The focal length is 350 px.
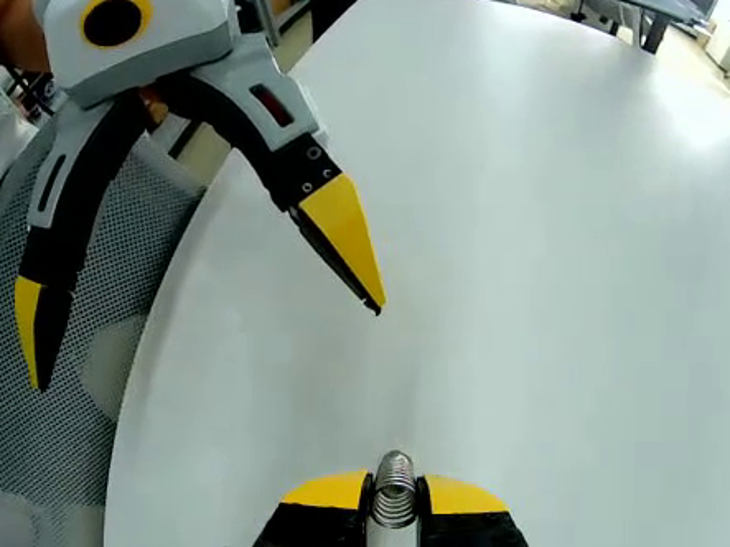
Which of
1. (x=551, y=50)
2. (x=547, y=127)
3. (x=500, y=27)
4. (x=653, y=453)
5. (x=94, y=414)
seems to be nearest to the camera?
(x=653, y=453)

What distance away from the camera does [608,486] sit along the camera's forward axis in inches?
5.59

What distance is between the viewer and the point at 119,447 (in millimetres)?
185

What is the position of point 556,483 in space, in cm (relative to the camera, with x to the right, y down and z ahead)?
(10.8, 11.7, 15.0)

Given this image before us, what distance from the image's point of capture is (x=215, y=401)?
19.4 cm

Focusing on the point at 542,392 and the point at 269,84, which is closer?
the point at 269,84

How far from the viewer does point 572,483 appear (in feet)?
0.486

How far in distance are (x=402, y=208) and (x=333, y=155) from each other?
7.6cm

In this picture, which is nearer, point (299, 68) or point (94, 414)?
point (94, 414)

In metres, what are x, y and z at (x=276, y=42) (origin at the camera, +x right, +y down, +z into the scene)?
(-0.533, -1.361, 1.673)

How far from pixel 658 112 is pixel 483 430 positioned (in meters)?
0.413

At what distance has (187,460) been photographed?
17.9 cm

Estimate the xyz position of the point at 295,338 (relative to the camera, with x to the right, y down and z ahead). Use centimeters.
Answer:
(-4.2, 3.9, 20.6)

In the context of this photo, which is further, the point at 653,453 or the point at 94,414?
the point at 94,414

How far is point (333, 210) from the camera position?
117 mm

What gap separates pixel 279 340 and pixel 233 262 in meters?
0.069

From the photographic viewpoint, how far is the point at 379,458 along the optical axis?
0.560 ft

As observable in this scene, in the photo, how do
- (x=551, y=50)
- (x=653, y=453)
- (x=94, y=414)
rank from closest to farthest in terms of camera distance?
(x=653, y=453), (x=94, y=414), (x=551, y=50)

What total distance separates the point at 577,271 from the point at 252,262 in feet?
0.722

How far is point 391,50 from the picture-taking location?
334mm

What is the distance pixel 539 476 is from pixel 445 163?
0.729ft

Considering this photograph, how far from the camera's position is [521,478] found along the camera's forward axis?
0.155 m

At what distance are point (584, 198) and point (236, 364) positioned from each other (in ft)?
0.901
